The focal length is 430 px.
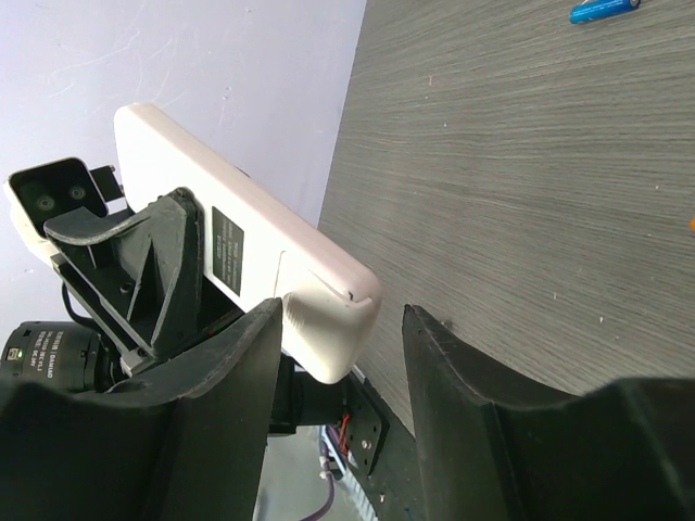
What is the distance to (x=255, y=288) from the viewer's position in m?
0.157

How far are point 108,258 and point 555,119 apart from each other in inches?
11.39

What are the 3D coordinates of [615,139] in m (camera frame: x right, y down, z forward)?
(0.157, -0.071, 0.248)

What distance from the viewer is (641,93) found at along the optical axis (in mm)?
237

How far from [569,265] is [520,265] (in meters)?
0.040

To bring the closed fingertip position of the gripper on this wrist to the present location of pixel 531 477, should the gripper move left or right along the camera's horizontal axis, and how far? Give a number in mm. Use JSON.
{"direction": "right", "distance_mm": 26}

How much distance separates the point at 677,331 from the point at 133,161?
263 millimetres

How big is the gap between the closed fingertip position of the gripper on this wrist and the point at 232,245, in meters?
0.046

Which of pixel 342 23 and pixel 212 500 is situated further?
pixel 342 23

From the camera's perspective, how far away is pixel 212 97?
64.1 centimetres

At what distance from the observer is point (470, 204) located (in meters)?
0.359

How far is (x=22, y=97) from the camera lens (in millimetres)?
563

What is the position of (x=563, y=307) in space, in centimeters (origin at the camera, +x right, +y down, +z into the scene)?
(13.5, 3.0, 26.6)

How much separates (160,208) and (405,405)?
321 mm

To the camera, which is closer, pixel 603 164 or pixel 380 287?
pixel 380 287

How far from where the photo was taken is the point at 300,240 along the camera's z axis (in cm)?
13.7

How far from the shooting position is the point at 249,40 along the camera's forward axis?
636mm

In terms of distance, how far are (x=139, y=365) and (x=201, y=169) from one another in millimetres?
105

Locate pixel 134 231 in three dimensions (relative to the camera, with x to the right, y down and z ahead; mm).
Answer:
(-94, -12, 185)

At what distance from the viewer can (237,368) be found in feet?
0.295

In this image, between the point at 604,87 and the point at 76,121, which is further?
the point at 76,121

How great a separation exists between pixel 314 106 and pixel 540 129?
0.467 meters

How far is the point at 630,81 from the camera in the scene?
24.4 cm

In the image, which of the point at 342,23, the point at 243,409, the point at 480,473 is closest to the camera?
the point at 480,473

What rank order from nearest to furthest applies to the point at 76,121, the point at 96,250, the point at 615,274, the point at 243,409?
the point at 243,409, the point at 96,250, the point at 615,274, the point at 76,121

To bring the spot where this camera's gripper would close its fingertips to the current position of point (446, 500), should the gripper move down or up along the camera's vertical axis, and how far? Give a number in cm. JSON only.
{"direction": "down", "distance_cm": 2.9}

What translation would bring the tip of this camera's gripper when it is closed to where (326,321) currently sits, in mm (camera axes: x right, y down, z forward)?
(-5, 2, -11)
